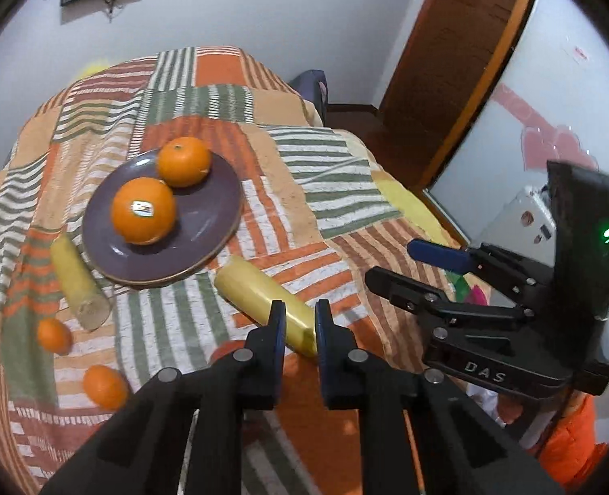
Comparing how far point (514, 264) and point (375, 138) are from the camera, the nearer is point (514, 264).
As far as I can tell, point (484, 75) is 26.4 inches from the camera.
The estimated distance from point (476, 124) to point (231, 204) is 47.5 inches.
The photo places point (281, 98) at a depth of 18.1 inches.
